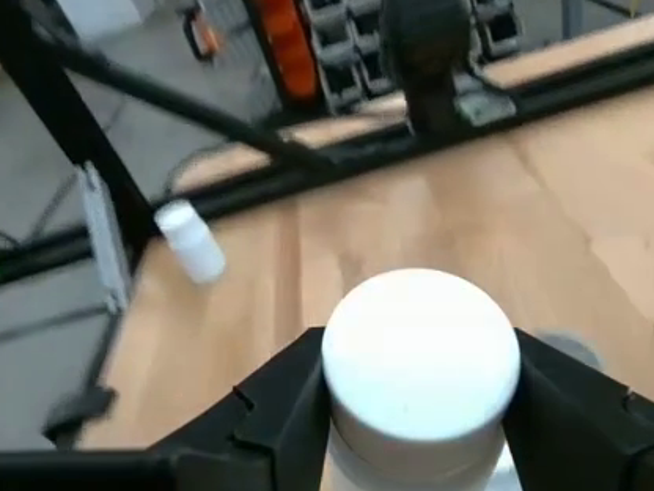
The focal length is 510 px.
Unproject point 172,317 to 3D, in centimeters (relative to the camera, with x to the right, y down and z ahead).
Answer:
(-14.3, 6.7, 48.0)

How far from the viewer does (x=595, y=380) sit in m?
0.075

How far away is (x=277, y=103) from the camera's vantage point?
268.4cm

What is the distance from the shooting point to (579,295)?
349mm

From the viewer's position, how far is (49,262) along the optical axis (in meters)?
0.617

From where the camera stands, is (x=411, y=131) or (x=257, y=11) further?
(x=257, y=11)

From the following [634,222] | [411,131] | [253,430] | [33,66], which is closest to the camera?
[253,430]

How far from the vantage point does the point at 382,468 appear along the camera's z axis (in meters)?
0.090

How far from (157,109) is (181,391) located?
0.281 m

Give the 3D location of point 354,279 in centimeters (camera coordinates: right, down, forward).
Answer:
(2.4, 3.0, 44.0)

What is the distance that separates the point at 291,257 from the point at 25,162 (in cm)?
362.2

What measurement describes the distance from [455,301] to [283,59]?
8.182 feet

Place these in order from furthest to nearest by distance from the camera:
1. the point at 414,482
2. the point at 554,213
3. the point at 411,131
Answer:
the point at 411,131, the point at 554,213, the point at 414,482

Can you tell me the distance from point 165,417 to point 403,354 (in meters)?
0.342

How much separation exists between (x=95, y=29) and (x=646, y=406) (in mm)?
5610

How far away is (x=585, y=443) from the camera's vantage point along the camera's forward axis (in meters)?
0.065

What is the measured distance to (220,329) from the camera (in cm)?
44.4

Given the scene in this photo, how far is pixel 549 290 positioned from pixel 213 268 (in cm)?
30.7

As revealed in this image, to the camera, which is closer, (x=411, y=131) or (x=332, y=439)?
(x=332, y=439)

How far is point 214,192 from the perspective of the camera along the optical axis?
60.5cm

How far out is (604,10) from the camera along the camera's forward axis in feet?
9.060

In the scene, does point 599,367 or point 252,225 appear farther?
point 252,225

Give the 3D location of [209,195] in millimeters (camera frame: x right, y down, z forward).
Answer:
(-135, -57, 602)
